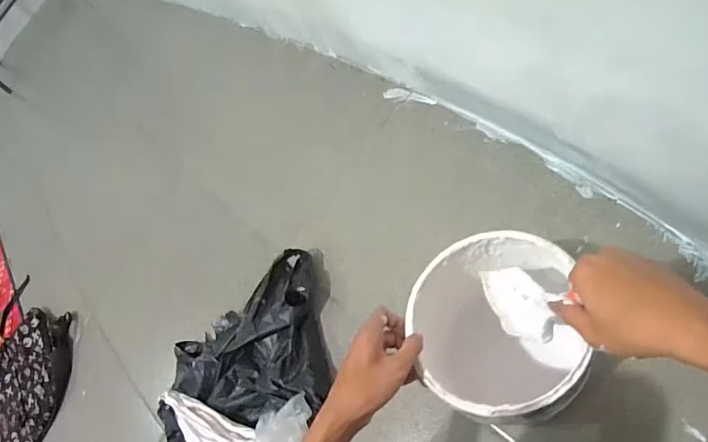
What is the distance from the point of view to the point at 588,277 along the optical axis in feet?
0.961

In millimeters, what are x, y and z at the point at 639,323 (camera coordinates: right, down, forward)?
(169, 57, 252)

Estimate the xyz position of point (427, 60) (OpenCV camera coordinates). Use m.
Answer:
(0.106, -0.257, 0.744)

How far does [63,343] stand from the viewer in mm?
1008

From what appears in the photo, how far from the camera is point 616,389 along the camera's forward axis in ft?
1.702

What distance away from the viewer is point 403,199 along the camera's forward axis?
76.7 centimetres

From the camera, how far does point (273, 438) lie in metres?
0.606

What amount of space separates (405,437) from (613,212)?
0.431 meters

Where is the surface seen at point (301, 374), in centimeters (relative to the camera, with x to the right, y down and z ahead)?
(-7.8, 21.4, 67.2)

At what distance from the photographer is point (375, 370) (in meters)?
0.417

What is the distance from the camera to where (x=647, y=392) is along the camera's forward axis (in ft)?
1.641

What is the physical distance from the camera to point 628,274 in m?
0.272

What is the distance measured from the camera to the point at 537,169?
0.687m
